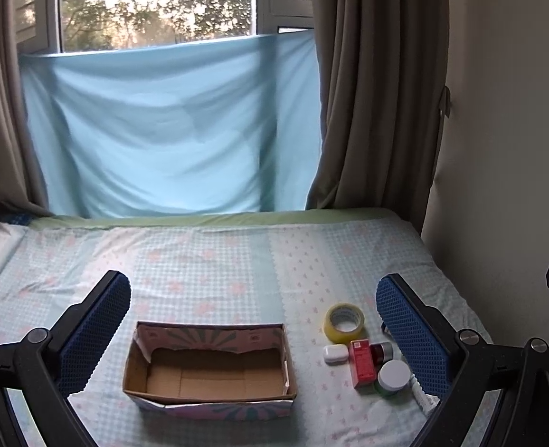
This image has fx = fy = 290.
Report the depth value at the box at pixel (210, 371).
A. 1227 mm
B. 130 mm
C. 580 mm
D. 274 mm
Answer: C
Estimate depth: the bed at pixel (207, 261).
A. 252 mm
B. 573 mm
C. 863 mm
D. 380 mm
Answer: C
Next, the distance between the box at pixel (210, 371) and the bed at pixel (207, 261).
A. 237 mm
B. 361 mm
C. 155 mm
D. 549 mm
Answer: B
Can you tell me whether the point at (63, 93) or the point at (100, 160) is closer to the camera?
A. the point at (63, 93)
B. the point at (100, 160)
Answer: A
How much is the distance from the point at (264, 216) to the point at (398, 402)?
A. 758 mm
B. 2744 mm
C. 1164 mm
D. 1787 mm
Answer: A
Compare the depth of the point at (136, 44) and the point at (398, 402). Which is farther?
A. the point at (398, 402)
B. the point at (136, 44)
Answer: B
In the actual world, the point at (136, 44) is how far from the point at (81, 19)?
A. 188 mm
B. 118 mm
C. 74 mm
D. 300 mm
Answer: D
What's the distance between the point at (63, 93) and the point at (353, 72)?
A. 2484 mm
B. 1142 mm
Answer: B
